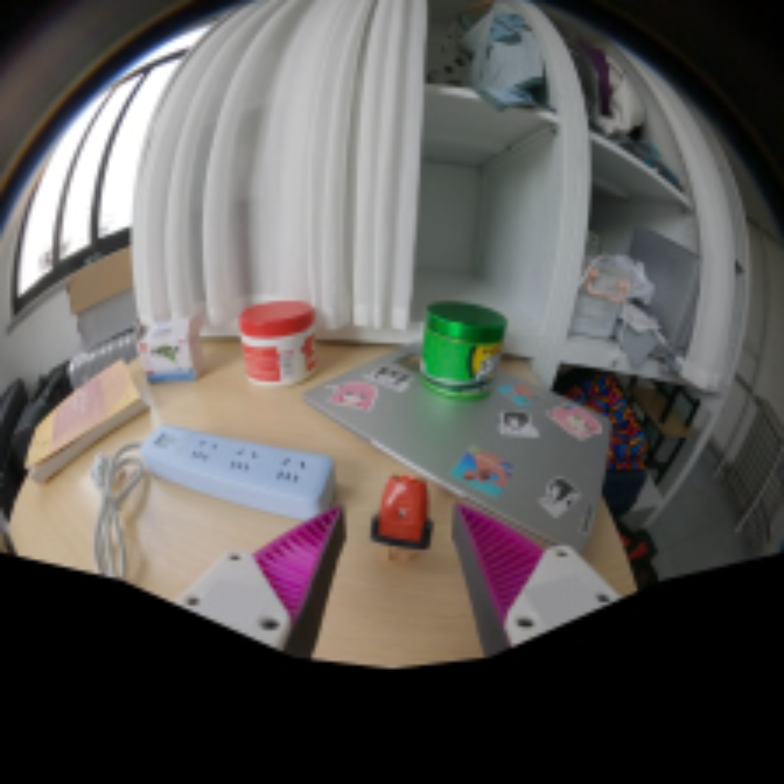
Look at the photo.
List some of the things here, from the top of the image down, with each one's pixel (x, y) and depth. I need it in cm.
1. clear plastic bag: [642, 288], 42.2 cm
2. white jar with red lid: [278, 337], 32.8 cm
3. green jar: [463, 341], 29.9 cm
4. cardboard box: [169, 351], 34.2 cm
5. silver laptop: [526, 456], 25.6 cm
6. light blue power strip: [278, 481], 20.1 cm

